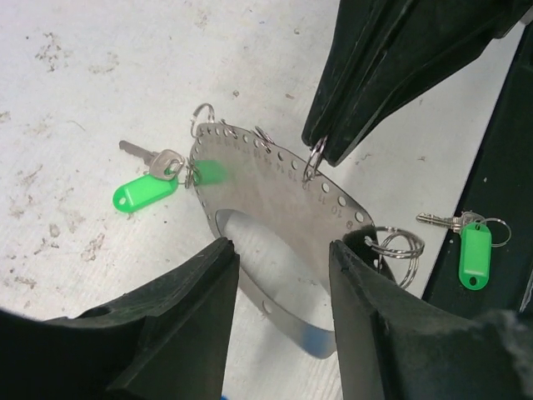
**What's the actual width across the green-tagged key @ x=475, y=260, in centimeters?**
Around 2.1 cm.

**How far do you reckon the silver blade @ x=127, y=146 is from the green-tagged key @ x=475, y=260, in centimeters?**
Around 27.3 cm.

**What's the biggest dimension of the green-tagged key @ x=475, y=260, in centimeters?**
Around 4.8 cm.

